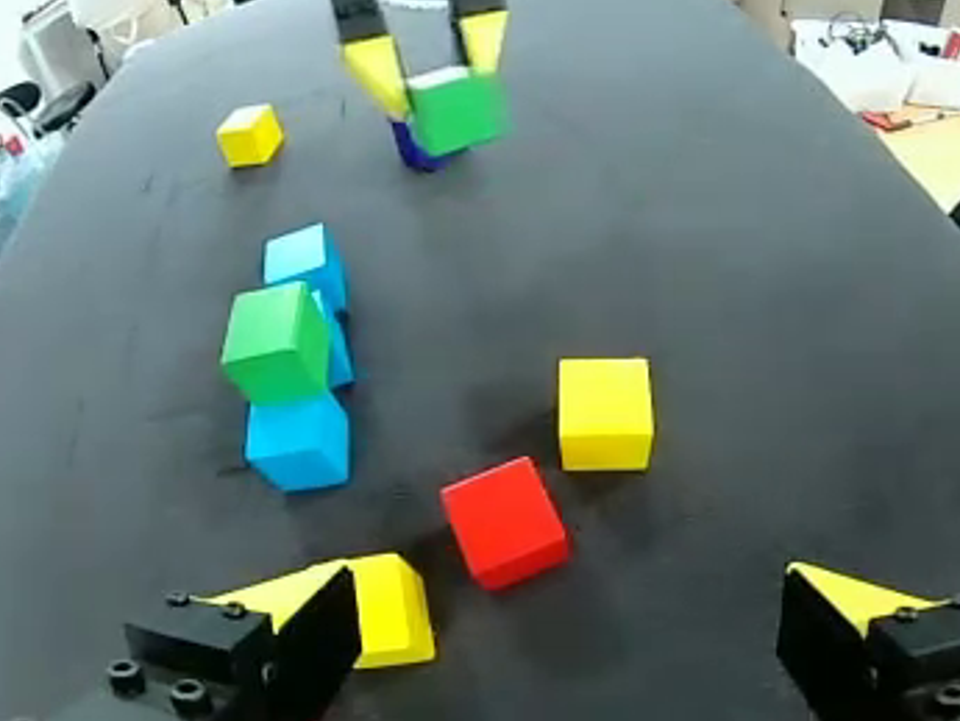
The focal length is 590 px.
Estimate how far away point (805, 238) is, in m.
0.277
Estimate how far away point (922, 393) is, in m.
0.221
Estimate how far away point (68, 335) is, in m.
0.261
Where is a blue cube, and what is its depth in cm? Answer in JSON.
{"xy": [296, 441], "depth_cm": 18.6}
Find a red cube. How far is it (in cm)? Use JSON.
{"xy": [513, 538], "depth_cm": 16.8}
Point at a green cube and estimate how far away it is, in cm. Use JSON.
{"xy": [276, 338], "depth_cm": 17.6}
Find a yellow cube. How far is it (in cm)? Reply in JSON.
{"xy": [605, 393], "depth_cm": 19.3}
